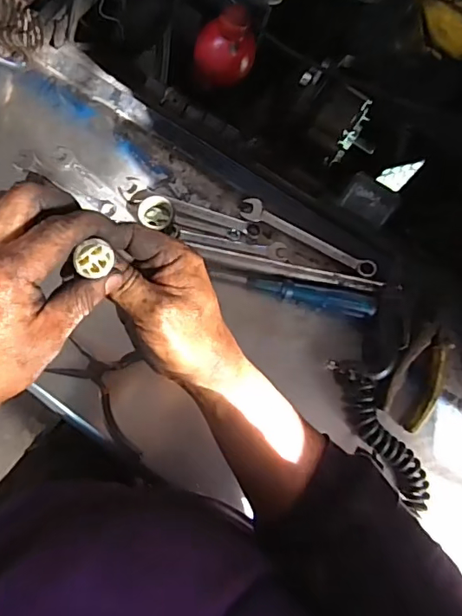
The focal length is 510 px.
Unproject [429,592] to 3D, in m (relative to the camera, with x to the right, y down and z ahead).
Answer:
(0.118, 0.168, 0.342)

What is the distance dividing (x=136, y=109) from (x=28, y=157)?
14.6 centimetres

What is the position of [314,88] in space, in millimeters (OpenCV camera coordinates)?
(139, -382, 853)

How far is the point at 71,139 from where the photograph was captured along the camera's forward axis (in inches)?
23.24

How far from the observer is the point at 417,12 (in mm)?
783

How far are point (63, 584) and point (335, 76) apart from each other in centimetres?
83.4

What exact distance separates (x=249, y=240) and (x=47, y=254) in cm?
35.2

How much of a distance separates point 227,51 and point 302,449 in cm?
58.3

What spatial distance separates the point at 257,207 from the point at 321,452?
0.320 meters

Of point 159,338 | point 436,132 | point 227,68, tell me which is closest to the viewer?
point 159,338

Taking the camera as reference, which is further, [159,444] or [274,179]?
[274,179]

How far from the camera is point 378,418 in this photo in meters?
0.563

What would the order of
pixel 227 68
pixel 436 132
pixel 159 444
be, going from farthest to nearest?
pixel 436 132, pixel 227 68, pixel 159 444

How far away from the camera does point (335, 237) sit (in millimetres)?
610

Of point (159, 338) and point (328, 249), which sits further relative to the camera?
point (328, 249)

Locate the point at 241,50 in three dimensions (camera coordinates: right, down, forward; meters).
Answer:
(0.013, -0.385, 0.722)

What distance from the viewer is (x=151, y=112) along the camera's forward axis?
0.613m

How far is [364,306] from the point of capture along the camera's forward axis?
57.1cm

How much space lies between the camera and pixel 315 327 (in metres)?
0.591

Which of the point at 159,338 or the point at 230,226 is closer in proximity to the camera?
the point at 159,338

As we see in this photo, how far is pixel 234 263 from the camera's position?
566mm

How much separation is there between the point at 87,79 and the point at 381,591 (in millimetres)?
603

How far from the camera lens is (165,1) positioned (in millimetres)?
725
